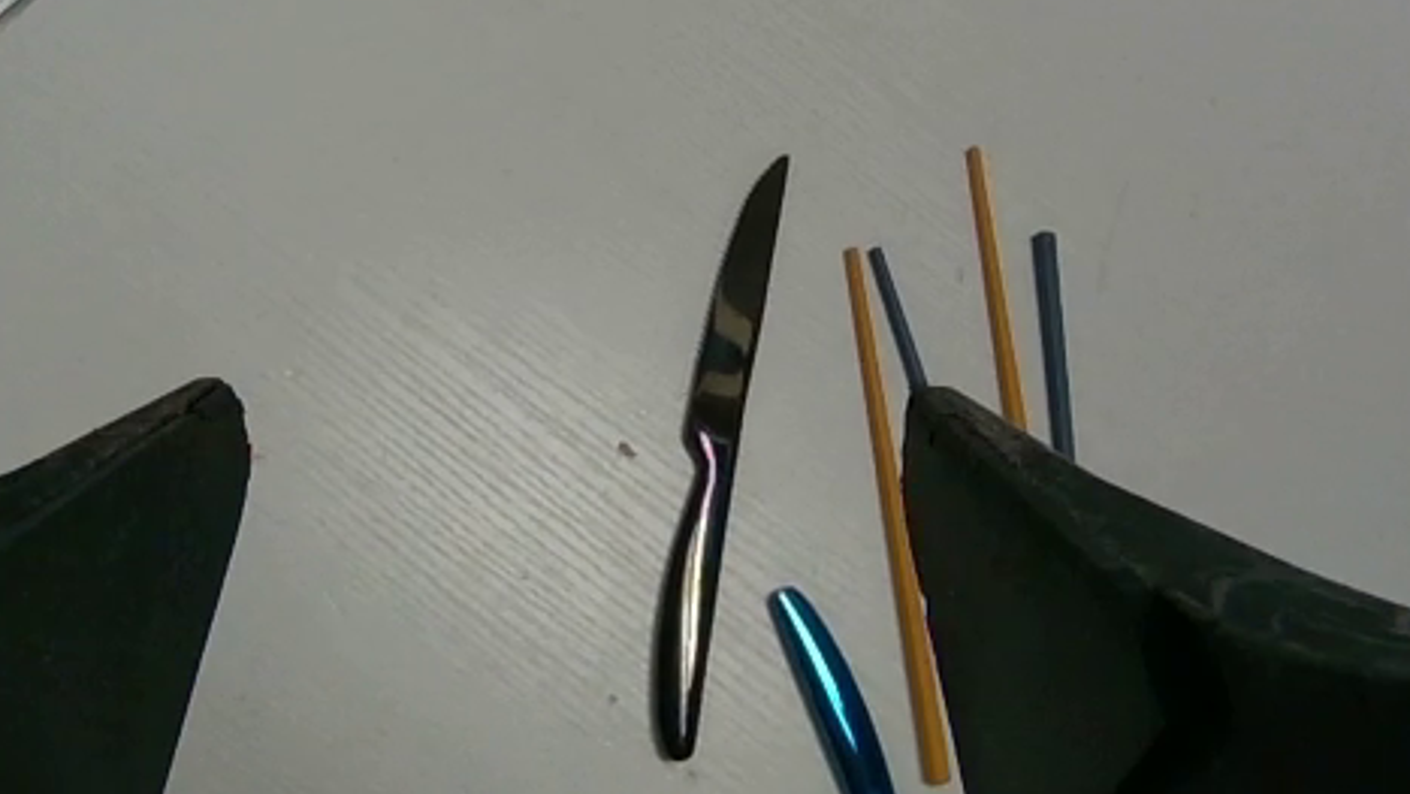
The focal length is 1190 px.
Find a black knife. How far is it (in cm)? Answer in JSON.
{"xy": [708, 460], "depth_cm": 40.5}
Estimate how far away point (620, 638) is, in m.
0.382
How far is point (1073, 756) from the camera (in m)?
0.093
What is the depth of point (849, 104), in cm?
46.9
